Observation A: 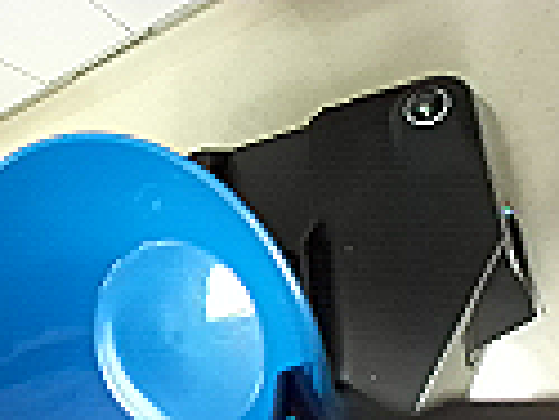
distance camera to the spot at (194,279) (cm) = 18.8
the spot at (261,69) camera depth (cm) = 106.3
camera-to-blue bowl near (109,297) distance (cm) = 19.9
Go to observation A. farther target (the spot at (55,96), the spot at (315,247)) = spot at (55,96)
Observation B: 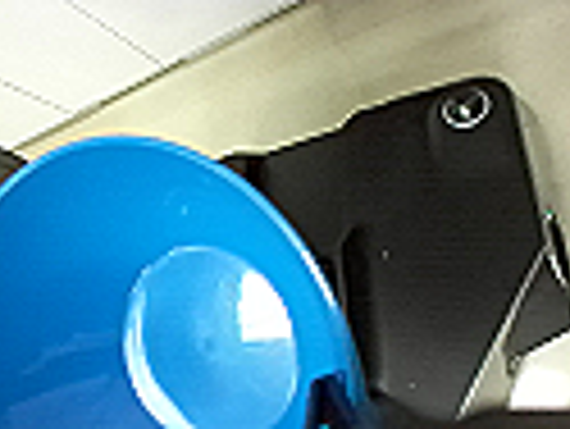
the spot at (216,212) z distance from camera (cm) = 18.3
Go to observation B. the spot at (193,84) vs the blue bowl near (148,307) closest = blue bowl near (148,307)
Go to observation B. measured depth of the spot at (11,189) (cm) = 16.7
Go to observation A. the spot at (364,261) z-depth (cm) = 52.2
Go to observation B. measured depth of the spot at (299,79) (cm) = 104.1
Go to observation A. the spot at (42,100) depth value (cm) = 135.2
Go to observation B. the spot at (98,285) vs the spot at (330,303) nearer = spot at (330,303)
